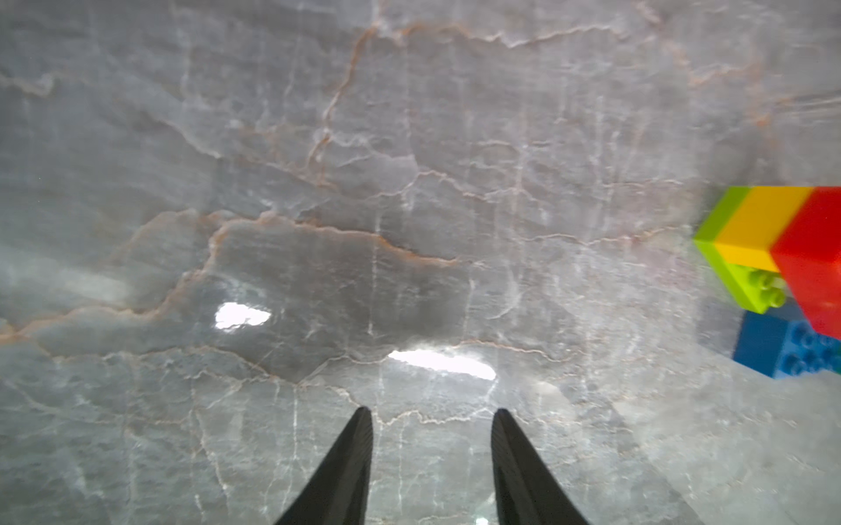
If you stood in front of the camera, facing it, which way, left or right, would you turn your head to look straight at the lime-green brick @ [749, 283]?
(a) left (b) right
a
Measured horizontally, which side edge of the photo is a shorter distance from the yellow brick @ [769, 208]: left or right?
(a) left (b) right
b
If only the right half of the picture were kept, would the yellow brick @ [769, 208] be cropped out?
(a) no (b) yes
a
